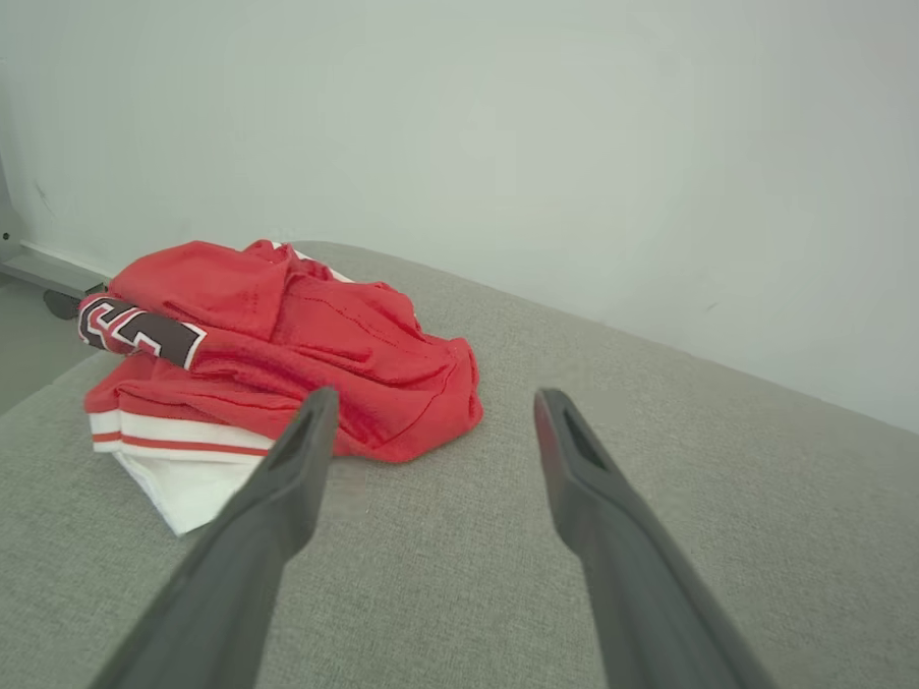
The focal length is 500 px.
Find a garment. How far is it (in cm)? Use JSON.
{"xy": [242, 329], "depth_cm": 25.7}
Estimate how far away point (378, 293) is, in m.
0.335
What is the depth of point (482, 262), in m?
0.677
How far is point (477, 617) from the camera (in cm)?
22.1
